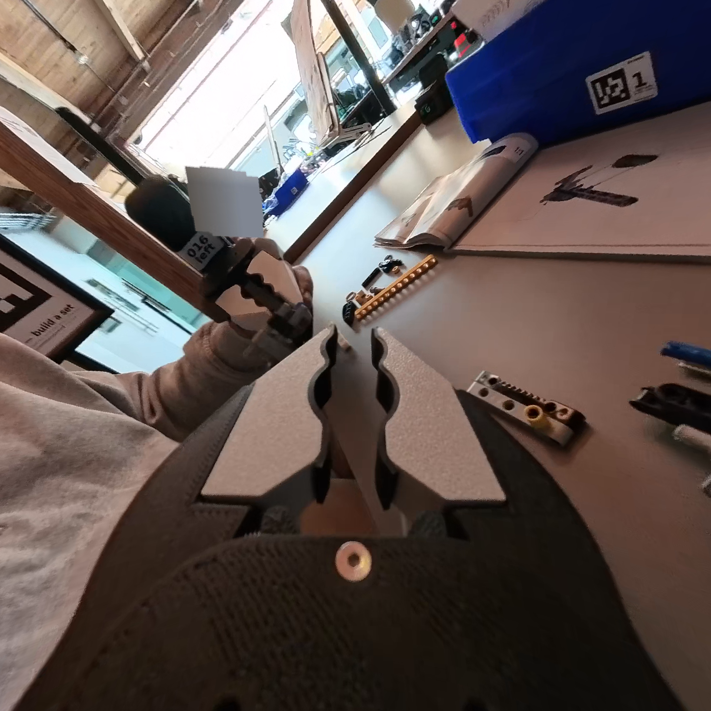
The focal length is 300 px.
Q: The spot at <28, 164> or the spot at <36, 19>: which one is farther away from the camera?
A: The spot at <36, 19> is the farther one.
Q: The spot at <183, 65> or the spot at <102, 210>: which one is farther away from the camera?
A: The spot at <183, 65> is the farther one.
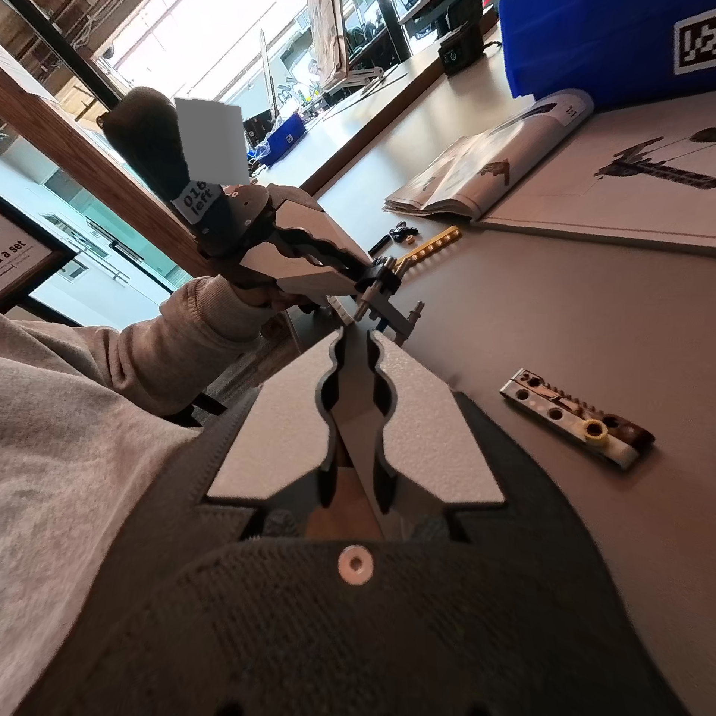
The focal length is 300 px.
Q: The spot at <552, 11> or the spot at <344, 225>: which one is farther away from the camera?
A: The spot at <344, 225> is the farther one.
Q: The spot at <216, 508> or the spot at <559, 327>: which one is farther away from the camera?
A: The spot at <559, 327> is the farther one.
